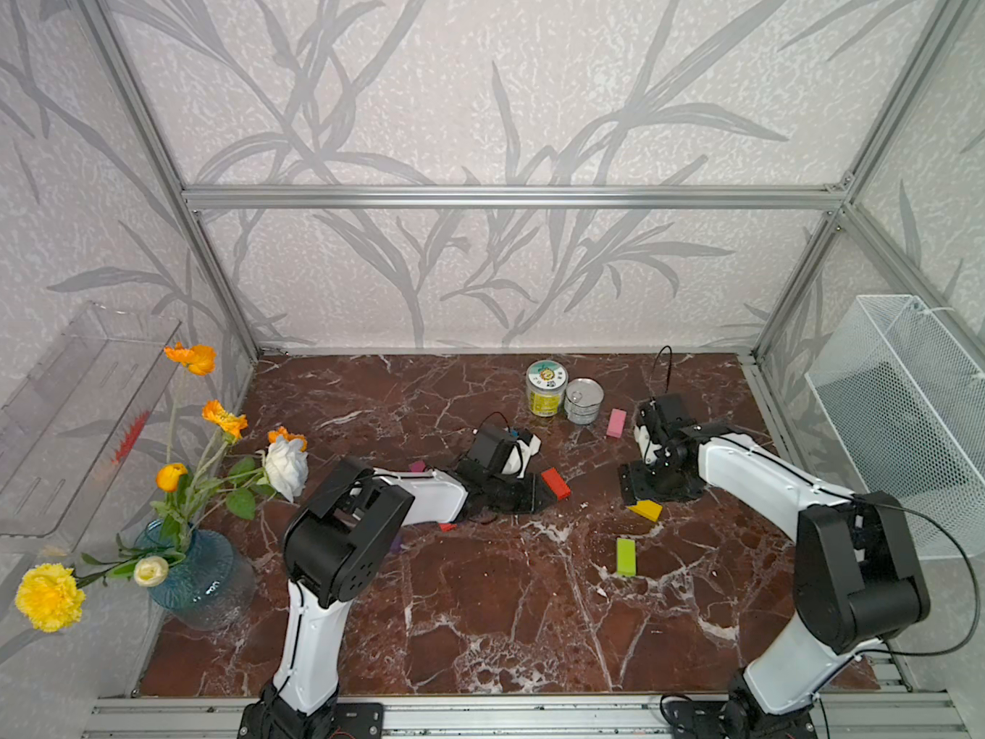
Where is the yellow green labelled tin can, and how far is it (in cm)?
(545, 378), 107.2 cm
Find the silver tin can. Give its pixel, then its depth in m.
(584, 395), 1.077 m
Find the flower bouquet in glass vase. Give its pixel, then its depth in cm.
(193, 579), 78.9 cm
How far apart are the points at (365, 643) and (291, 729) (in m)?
0.192
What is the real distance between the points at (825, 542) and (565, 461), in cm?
59.1
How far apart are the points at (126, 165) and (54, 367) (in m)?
0.355
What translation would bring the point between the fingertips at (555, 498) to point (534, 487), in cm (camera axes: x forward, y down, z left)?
-9.2, -3.6, 4.5
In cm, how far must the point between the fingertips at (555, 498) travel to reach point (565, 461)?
11.1
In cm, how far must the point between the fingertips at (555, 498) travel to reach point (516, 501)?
11.5
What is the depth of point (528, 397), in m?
1.109
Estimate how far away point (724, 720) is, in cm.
74.2
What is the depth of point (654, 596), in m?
0.879
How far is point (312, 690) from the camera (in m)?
0.622
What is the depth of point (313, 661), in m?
0.598
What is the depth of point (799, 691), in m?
0.588
